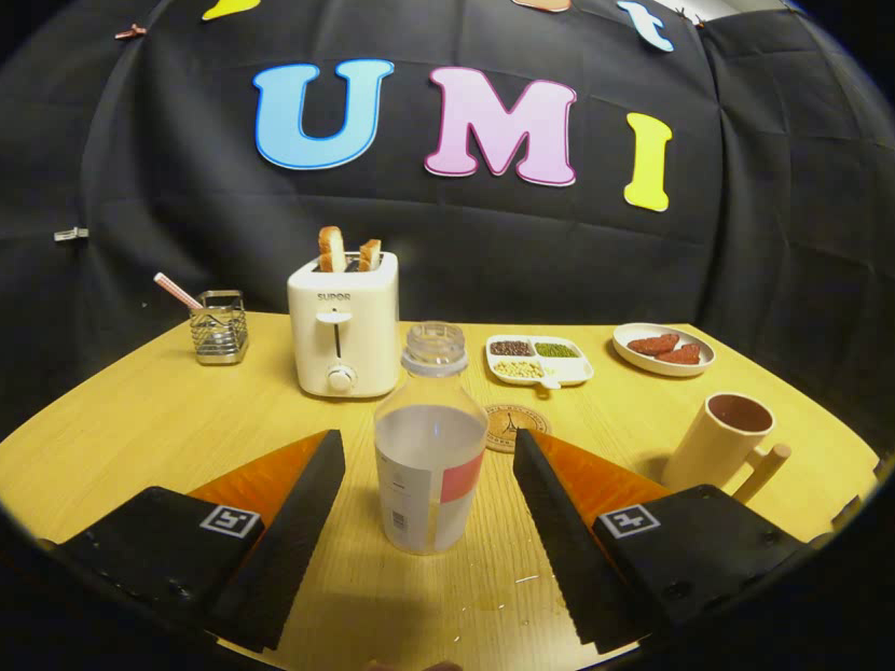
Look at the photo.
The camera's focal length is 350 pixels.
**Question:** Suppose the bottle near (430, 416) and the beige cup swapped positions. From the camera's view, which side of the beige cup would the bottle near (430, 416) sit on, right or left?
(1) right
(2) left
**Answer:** 1

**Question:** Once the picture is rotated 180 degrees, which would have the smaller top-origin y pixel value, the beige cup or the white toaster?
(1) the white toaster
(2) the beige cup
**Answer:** 2

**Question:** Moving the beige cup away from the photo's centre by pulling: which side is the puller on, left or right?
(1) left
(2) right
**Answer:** 2

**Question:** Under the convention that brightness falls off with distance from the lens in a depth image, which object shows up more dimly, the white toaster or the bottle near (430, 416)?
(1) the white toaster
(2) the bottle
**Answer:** 1

